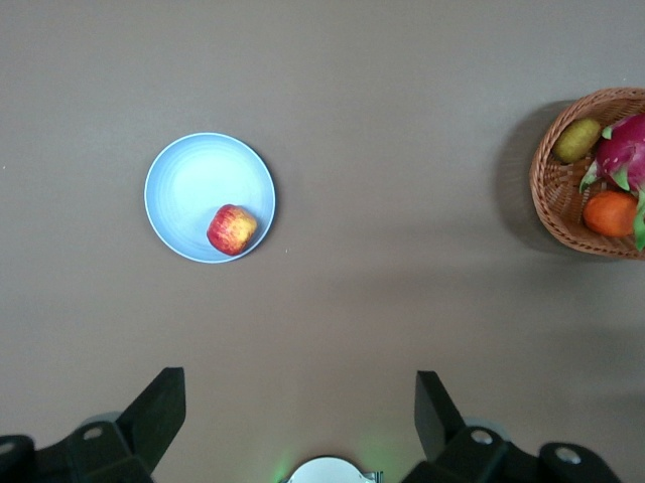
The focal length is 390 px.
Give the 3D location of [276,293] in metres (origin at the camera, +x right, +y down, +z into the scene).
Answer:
(-0.082, 0.079, 0.654)

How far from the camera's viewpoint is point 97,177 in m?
0.606

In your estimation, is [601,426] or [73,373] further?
[601,426]

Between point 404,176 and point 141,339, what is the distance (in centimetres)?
51.6

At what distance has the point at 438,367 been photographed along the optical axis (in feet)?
2.271

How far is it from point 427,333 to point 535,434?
29.8cm

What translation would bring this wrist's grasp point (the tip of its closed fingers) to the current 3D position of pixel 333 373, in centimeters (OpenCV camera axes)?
(2.3, 16.3, 52.1)

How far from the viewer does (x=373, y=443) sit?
2.344 feet

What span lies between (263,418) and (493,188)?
0.561 metres

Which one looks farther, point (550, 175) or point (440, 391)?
point (550, 175)

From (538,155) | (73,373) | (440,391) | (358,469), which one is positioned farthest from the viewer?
(358,469)

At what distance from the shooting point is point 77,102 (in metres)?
0.585

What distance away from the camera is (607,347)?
2.299 feet

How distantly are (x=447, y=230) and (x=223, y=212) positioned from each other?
1.187 feet

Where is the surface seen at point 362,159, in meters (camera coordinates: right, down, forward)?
(0.058, -0.137, 0.620)

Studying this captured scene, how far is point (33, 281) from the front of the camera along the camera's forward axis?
63.1 centimetres

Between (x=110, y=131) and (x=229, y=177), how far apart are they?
0.635 feet

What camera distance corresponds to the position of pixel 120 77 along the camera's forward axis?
582mm

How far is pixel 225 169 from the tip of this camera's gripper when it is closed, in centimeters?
50.0

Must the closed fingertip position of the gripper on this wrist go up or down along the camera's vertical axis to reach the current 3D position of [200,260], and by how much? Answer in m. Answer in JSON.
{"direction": "up", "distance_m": 0.040}

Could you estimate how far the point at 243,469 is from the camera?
2.341ft

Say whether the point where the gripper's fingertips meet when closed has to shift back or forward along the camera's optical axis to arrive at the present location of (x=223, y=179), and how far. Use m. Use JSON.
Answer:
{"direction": "forward", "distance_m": 0.445}

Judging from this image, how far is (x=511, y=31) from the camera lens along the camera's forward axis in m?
0.596

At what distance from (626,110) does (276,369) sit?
2.259ft

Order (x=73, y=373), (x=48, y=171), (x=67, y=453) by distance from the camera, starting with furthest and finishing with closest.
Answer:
1. (x=73, y=373)
2. (x=48, y=171)
3. (x=67, y=453)

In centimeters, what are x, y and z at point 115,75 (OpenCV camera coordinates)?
(-31.6, -25.5, 58.1)

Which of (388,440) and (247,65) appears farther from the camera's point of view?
(388,440)
